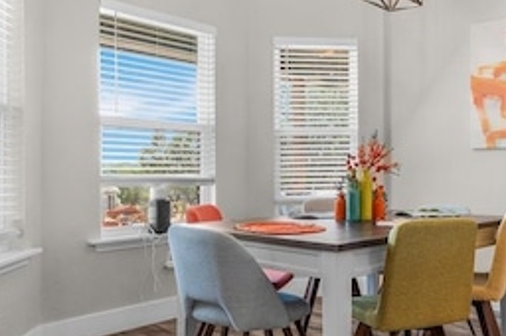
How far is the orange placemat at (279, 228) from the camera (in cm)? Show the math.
Opposite edges: (235, 228), (325, 228)
Actual size ≈ 39.8 cm
Size in pixels = 325 - 235 = 90 px
Focal length ≈ 560 px
Depth = focal length · actual size / size in pixels = 560 · 39.8 / 90 = 247.6 cm
